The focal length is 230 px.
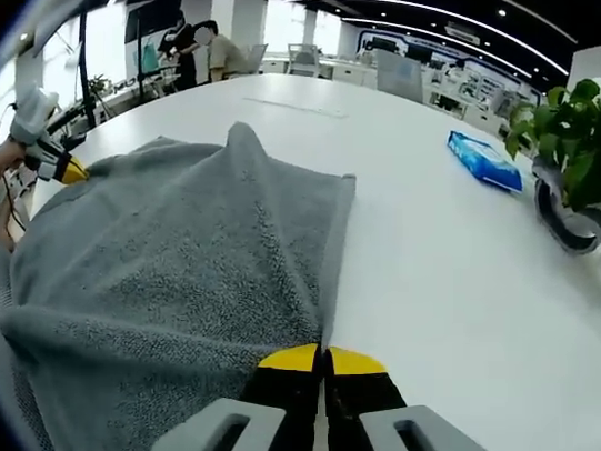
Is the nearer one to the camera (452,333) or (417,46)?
(452,333)

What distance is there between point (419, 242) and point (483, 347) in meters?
0.104

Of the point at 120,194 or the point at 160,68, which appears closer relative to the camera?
the point at 120,194

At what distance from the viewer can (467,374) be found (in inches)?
3.68

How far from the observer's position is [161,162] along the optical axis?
215mm

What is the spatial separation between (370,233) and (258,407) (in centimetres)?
15.6

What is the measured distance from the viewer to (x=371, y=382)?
6.8cm

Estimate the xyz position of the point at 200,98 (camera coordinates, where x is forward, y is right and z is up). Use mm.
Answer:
(582, -307, 382)

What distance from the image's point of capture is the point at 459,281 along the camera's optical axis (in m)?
0.149

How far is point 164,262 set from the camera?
129 millimetres

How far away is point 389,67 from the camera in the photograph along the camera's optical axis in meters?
1.234

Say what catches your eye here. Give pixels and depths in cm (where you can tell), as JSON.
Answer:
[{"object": "blue packet", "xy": [484, 159], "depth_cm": 28.8}, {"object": "potted plant", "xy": [593, 163]}]

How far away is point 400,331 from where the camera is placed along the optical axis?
12.1cm

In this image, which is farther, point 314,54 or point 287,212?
point 314,54

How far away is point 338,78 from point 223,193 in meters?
2.714

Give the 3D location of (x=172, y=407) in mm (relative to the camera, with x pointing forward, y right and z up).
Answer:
(74, -65, -86)

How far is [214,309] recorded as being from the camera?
114mm

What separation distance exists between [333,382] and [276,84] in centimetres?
90.0
